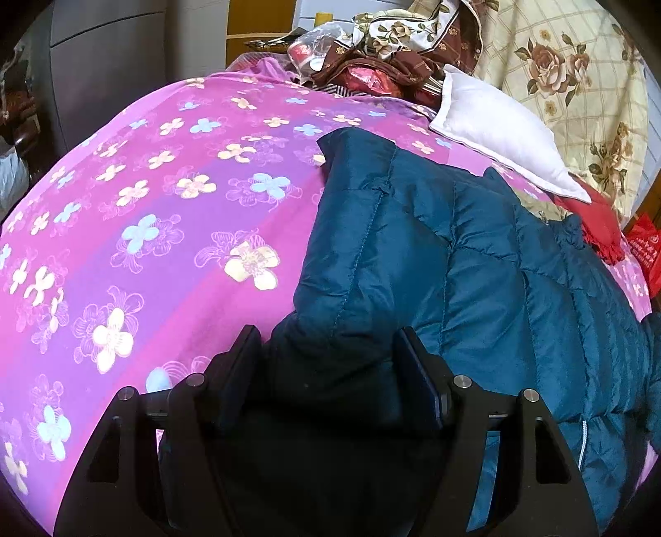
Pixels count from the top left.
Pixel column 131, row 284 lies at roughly 138 mm from the camera.
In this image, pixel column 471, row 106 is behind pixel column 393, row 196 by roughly 299 mm.
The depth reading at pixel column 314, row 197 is 216 mm.
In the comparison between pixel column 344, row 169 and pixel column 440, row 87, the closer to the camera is pixel column 344, row 169.
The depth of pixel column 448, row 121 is 426 mm.
